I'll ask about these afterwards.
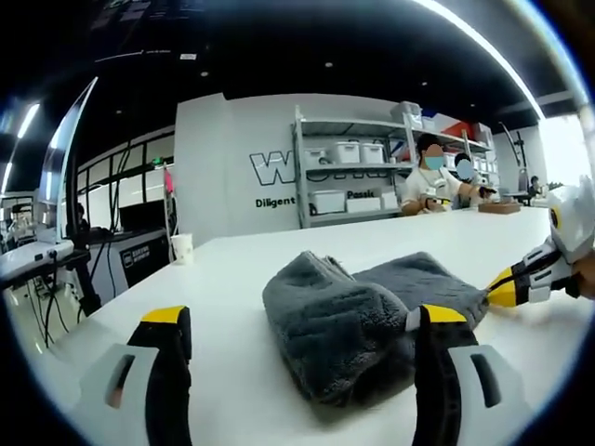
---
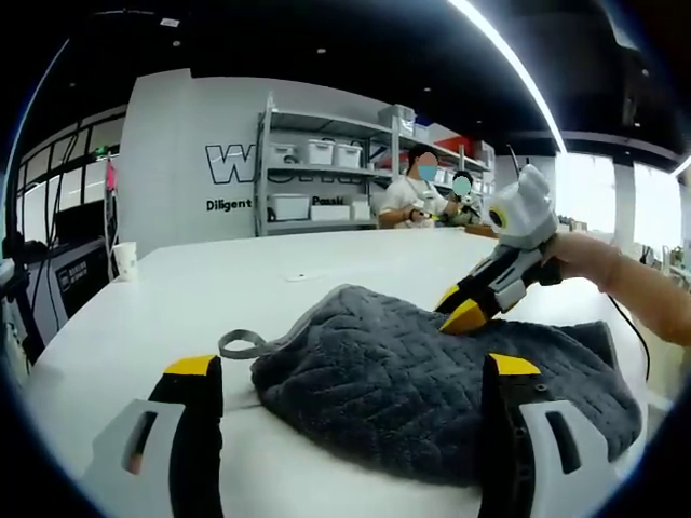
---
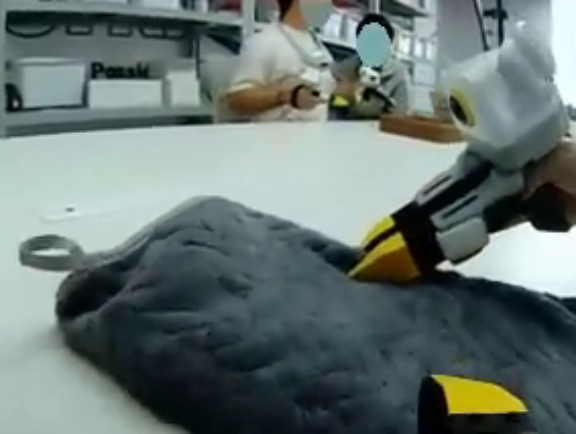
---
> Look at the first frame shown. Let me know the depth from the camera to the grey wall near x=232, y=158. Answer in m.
2.50
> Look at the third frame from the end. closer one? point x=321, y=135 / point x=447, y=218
point x=447, y=218
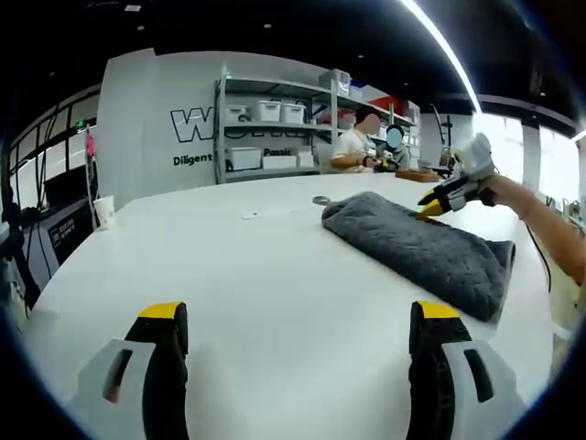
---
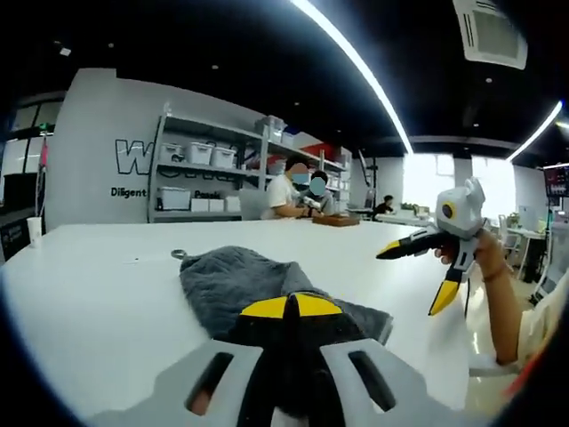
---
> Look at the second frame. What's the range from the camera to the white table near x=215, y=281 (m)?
0.40
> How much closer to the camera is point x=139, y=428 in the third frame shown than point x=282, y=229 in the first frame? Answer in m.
2.54
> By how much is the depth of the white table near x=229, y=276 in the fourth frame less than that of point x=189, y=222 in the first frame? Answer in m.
2.11
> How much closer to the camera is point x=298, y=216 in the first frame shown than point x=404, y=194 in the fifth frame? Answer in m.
2.47
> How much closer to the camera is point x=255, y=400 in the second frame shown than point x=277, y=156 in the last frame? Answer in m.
3.46
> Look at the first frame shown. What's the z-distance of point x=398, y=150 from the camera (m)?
2.83
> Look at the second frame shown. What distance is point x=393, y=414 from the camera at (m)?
0.11
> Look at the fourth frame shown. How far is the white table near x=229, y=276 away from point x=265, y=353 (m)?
0.12
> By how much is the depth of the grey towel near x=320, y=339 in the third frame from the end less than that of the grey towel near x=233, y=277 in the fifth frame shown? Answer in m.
0.10
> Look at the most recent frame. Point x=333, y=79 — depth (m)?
2.30
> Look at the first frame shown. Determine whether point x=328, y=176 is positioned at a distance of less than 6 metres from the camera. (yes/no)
yes
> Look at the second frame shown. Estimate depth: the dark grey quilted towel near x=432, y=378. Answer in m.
0.13
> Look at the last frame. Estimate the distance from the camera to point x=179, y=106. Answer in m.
2.16
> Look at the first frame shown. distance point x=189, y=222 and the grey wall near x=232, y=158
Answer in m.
1.06
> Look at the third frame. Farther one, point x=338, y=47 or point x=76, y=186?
point x=338, y=47
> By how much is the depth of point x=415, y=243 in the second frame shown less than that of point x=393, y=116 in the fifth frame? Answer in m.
1.90
